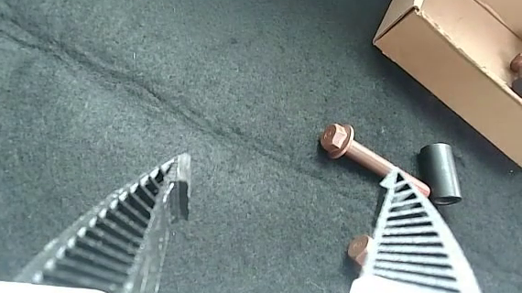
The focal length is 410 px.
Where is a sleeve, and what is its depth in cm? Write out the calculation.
Location: (440, 172)
Edges: (432, 144), (444, 204)
Span in the image = √((444 − 432)² + (204 − 144)²) = 61 px
True span ≈ 4.3 cm
Distance = focal length × true span ÷ span in the image = 410 × 4.3 ÷ 61 = 28.9 cm
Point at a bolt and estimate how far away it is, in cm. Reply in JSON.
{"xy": [366, 158], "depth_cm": 27.5}
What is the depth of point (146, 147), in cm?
22.9
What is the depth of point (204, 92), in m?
0.263
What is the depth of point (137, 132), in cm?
23.3
